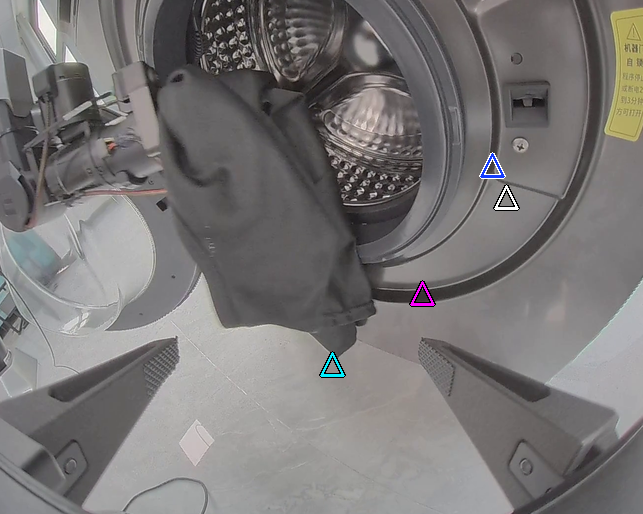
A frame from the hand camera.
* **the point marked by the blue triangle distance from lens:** 123 millimeters
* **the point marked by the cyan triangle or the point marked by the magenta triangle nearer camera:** The point marked by the magenta triangle
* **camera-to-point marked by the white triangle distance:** 132 millimeters
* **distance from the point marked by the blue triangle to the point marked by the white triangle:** 23 millimeters
